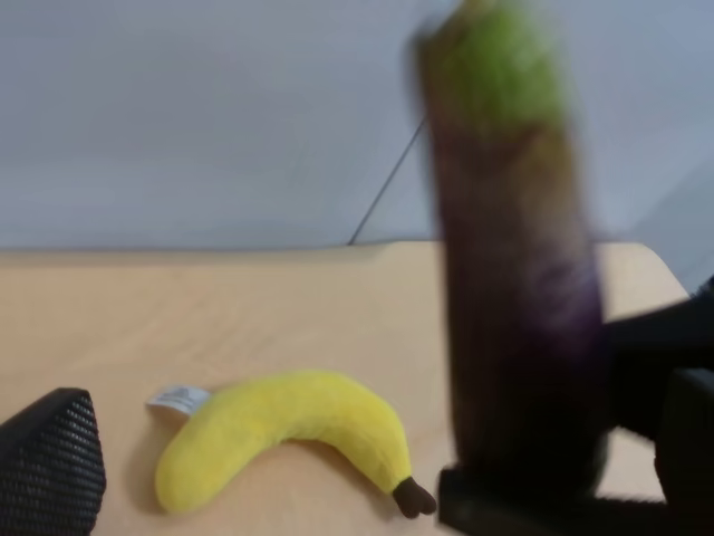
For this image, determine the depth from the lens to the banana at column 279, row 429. 16.4 in.
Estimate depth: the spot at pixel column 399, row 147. 21.2 in or so.
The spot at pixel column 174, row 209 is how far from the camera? Around 19.4 in.
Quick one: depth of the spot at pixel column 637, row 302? That's 29.8 in.
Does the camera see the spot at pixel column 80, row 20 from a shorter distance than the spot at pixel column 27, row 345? Yep.
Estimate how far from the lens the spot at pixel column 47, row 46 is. The spot at pixel column 47, row 46 sits about 14.1 in away.
